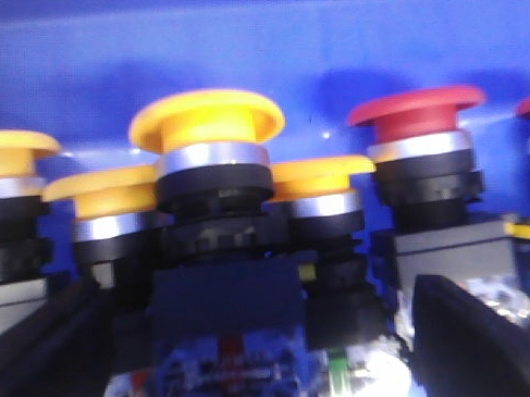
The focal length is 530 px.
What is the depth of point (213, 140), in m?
0.122
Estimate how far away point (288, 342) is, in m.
0.111
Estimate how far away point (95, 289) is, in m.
0.103
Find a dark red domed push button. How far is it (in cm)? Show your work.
Position in the image: (419, 112)
Edges: (414, 92), (421, 135)
Size in pixels = sqrt((421 - 414)^2 + (135 - 92)^2) = 44 px
True size: about 1.2 cm
Depth = focal length * true size / size in pixels = 530 * 1.2 / 44 = 14.5 cm
